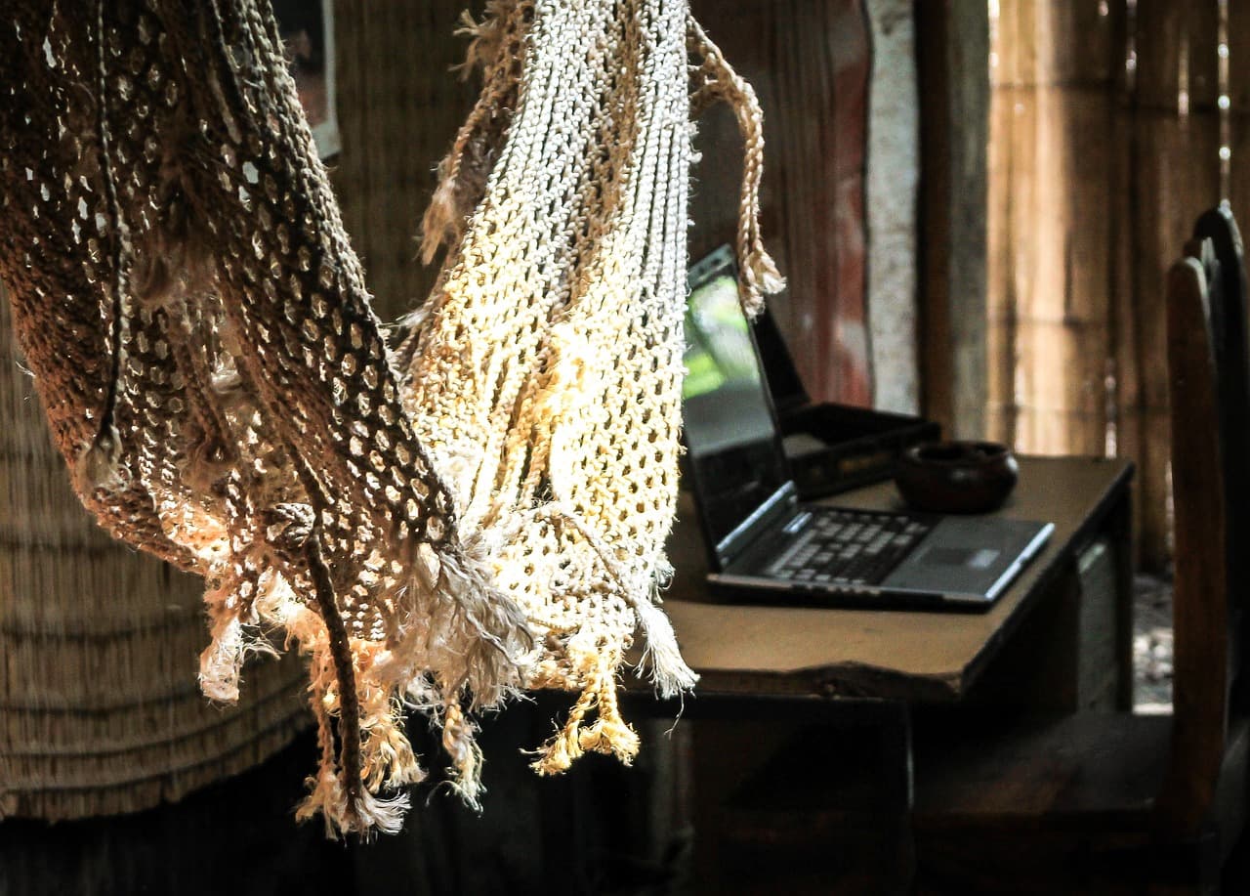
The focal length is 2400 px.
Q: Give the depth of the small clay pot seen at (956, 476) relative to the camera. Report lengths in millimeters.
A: 2772 mm
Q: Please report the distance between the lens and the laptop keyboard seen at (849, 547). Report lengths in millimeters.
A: 2612 mm
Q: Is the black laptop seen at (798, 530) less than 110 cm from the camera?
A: No
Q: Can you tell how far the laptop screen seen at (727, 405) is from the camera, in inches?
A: 101.0 in
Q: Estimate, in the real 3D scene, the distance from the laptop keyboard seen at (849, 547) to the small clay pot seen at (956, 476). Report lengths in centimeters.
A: 22.5 cm
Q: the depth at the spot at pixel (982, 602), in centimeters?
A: 241.7 cm
